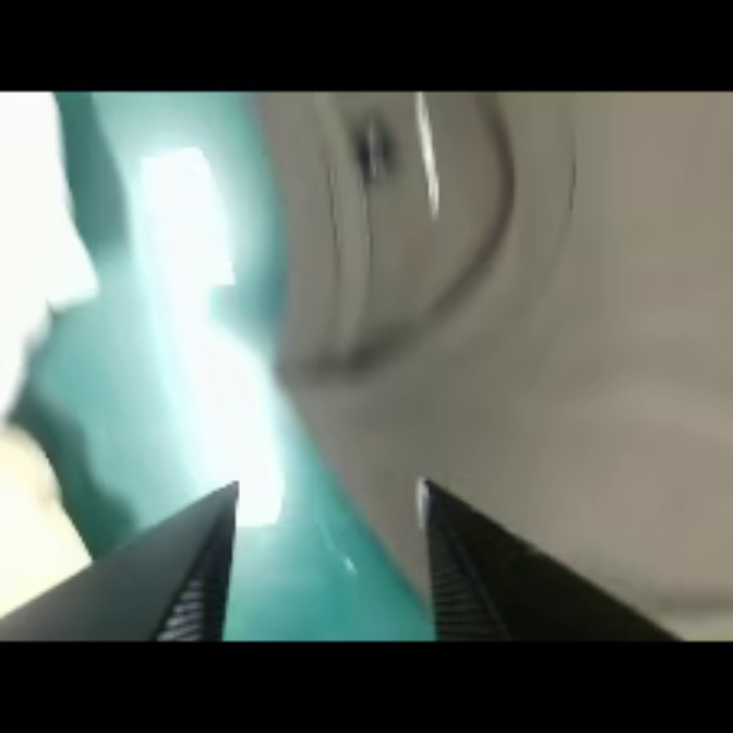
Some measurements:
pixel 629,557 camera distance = 12 inches
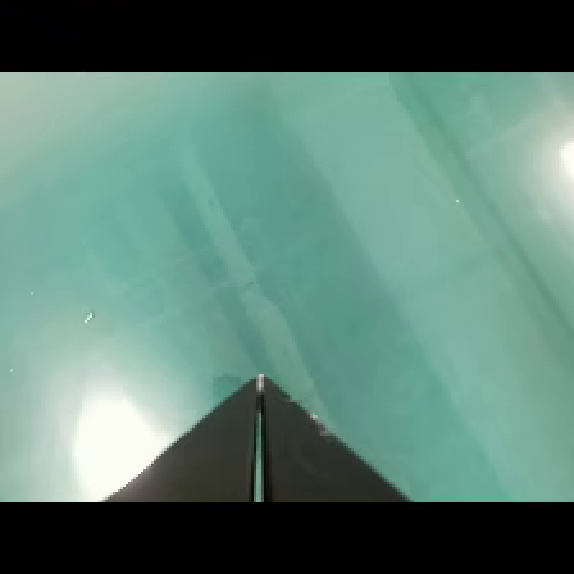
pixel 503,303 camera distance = 18 inches
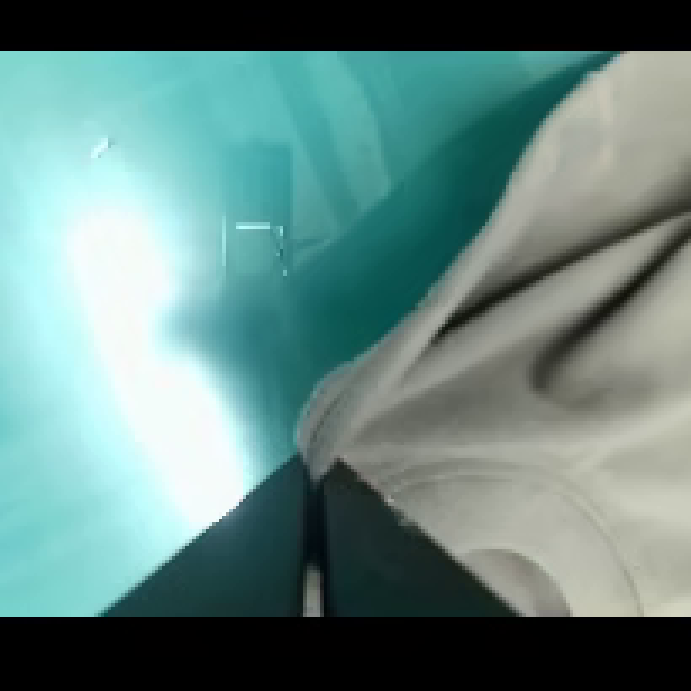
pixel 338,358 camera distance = 10 inches
